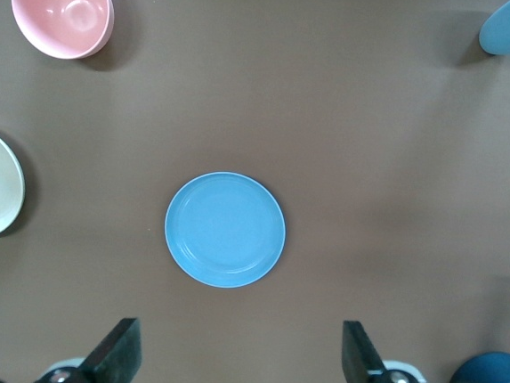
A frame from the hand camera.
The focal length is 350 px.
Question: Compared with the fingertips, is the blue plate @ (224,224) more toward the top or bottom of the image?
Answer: The blue plate @ (224,224) is nearer the top of the image than the fingertips.

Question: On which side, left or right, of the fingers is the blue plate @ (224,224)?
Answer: Easy: left.

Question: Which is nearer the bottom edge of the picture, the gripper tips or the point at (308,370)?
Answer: The point at (308,370) is nearer the bottom of the picture than the gripper tips.

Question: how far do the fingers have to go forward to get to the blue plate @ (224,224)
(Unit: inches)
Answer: 16 in forward.

